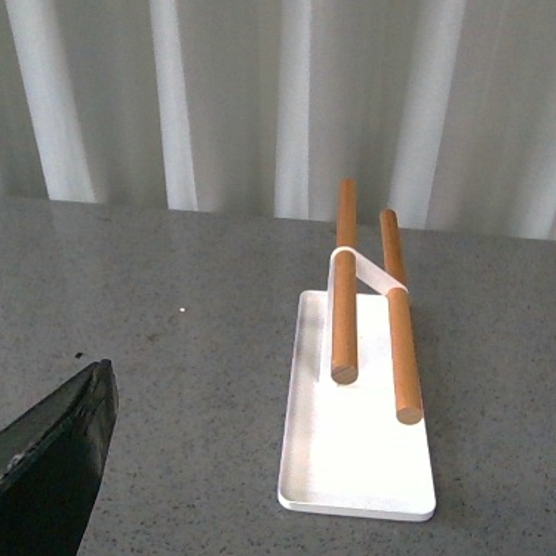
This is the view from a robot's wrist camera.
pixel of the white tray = (356, 448)
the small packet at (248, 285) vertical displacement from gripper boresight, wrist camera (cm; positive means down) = small packet not found
